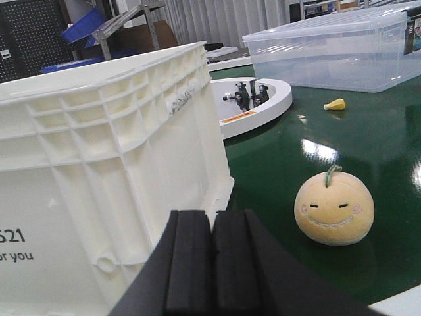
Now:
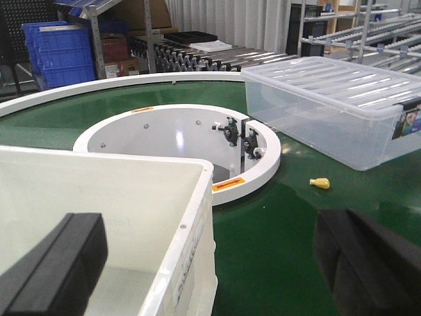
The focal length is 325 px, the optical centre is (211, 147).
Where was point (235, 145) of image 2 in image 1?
[247, 110]
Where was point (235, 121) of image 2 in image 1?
[244, 84]
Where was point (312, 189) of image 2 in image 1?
[328, 112]
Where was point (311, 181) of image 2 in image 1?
[326, 106]
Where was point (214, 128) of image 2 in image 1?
[225, 98]
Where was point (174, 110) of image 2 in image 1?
hidden
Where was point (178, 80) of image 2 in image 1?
hidden
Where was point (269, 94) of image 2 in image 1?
[273, 51]
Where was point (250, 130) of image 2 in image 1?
[260, 86]
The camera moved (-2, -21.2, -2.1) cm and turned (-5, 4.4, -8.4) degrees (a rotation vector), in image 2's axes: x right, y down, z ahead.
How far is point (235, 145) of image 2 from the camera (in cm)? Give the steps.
Match in image 1: (247, 110)
Lens distortion: small
With the camera's turn undone = (247, 110) rotated by (5, -4.4, 8.4) degrees = (229, 85)
Parallax in y = 85 − 145 = -60 px
Pixels from centre = 85 − 147 = -62 px
Depth = (focal length × move down − pixels from centre × move ahead) / parallax = (325 × (-21.2) − (-62) × (-2.1)) / (-60) = (-6890 − 130.2) / (-60) = -7020.2 / (-60) = 117.0 cm
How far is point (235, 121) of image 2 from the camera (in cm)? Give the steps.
Match in image 1: (244, 84)
Lens distortion: small
With the camera's turn undone = (244, 84) rotated by (5, -4.4, 8.4) degrees = (230, 58)
Parallax in y = 58 − 121 = -63 px
Pixels from centre = 58 − 147 = -89 px
Depth = (focal length × move down − pixels from centre × move ahead) / parallax = (325 × (-21.2) − (-89) × (-2.1)) / (-63) = (-6890 − 186.9) / (-63) = -7076.9 / (-63) = 112.3 cm
